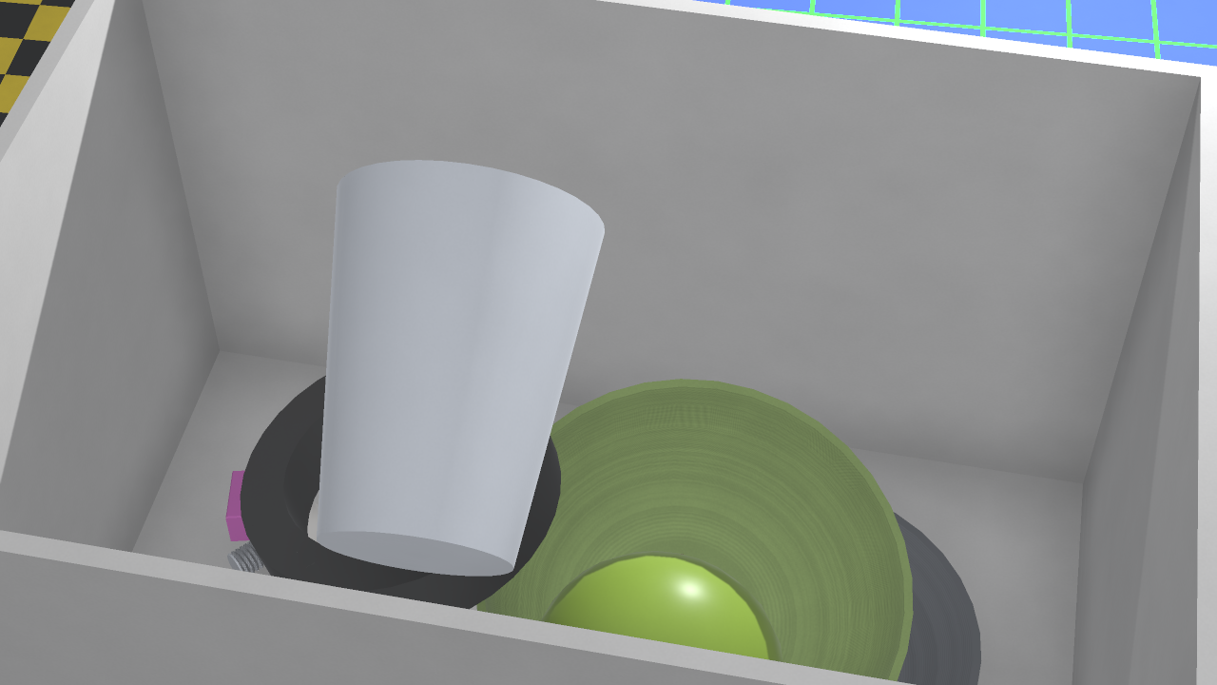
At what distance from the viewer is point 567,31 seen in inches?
27.19

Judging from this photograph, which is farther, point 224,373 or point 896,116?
point 224,373

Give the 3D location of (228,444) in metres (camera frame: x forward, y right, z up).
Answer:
(0.828, -0.157, -0.042)

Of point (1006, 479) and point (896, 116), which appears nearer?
point (896, 116)

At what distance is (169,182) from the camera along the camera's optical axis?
2.537 feet

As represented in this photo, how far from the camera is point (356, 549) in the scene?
2.023 feet

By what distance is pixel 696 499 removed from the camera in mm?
743

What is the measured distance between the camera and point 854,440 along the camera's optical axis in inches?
32.40

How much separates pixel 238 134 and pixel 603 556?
21.1 cm

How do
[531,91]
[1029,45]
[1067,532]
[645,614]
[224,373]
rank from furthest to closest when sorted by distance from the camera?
[224,373] → [1067,532] → [531,91] → [1029,45] → [645,614]

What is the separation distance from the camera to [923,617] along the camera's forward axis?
0.755 meters

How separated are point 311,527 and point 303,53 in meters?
0.182

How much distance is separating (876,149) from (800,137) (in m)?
0.027

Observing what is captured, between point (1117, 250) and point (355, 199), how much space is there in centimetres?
27.8

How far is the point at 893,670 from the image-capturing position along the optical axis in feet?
2.229

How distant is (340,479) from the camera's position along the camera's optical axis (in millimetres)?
595

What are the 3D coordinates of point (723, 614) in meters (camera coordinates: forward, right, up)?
(0.617, 0.035, -0.084)
